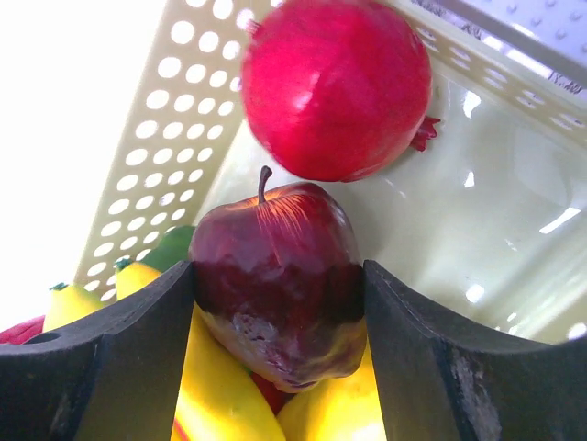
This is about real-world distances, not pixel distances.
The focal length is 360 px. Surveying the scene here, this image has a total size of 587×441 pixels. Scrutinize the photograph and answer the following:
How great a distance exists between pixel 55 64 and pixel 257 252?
0.28 m

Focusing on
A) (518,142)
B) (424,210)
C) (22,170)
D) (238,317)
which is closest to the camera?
(238,317)

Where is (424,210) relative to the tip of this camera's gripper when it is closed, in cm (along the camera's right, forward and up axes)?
(7.0, 3.1, 2.5)

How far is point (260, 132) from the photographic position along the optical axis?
0.14 meters

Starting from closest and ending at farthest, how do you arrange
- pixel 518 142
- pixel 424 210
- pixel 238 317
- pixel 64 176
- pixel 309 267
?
1. pixel 238 317
2. pixel 309 267
3. pixel 518 142
4. pixel 424 210
5. pixel 64 176

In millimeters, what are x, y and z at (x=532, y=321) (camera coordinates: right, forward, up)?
(114, 172, -47)

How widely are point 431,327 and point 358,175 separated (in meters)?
0.08

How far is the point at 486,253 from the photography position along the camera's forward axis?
6.68 inches

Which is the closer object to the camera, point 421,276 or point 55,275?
point 421,276

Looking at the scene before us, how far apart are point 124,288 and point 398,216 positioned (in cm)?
14.0

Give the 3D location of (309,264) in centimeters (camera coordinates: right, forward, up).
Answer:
(0.5, 12.1, -1.4)

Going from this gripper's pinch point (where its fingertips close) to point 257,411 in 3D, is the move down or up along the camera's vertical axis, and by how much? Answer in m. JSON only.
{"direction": "down", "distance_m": 0.051}

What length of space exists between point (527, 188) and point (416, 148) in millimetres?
51

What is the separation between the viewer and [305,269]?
0.393 ft

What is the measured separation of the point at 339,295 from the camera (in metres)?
0.12

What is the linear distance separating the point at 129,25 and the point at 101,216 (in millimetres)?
145

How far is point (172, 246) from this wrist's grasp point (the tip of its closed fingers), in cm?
9.8

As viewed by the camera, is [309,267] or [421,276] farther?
[421,276]

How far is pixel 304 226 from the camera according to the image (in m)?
0.13

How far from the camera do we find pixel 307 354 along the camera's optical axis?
12.2 centimetres

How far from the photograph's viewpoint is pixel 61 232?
12.83 inches

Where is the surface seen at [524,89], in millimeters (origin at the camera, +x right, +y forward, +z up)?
(77, 120, 45)

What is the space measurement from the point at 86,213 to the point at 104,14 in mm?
155

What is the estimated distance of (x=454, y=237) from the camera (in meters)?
0.18

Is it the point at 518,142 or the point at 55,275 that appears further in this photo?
the point at 55,275

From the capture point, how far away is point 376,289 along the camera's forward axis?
0.11 meters

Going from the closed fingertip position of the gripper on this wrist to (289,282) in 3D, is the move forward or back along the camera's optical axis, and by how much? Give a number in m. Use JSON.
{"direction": "back", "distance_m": 0.031}
